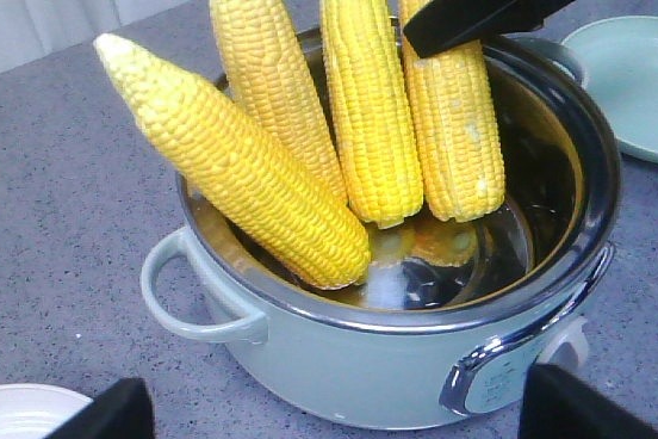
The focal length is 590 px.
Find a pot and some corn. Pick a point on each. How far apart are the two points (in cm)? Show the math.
Pot: at (429, 345), depth ≈ 26.7 cm
Corn: at (228, 158), depth ≈ 27.9 cm
Gap in the image plane ≈ 12.8 cm
Depth gap = 27.9 − 26.7 = 1.2 cm
Straight-line distance = √(gap in the image plane² + depth gap²) = √(12.8² + 1.2²) = 12.9 cm
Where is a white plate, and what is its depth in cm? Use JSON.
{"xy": [11, 416], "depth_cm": 36.4}
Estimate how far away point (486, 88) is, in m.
0.36
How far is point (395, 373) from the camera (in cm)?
28.3
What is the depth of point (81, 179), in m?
0.50
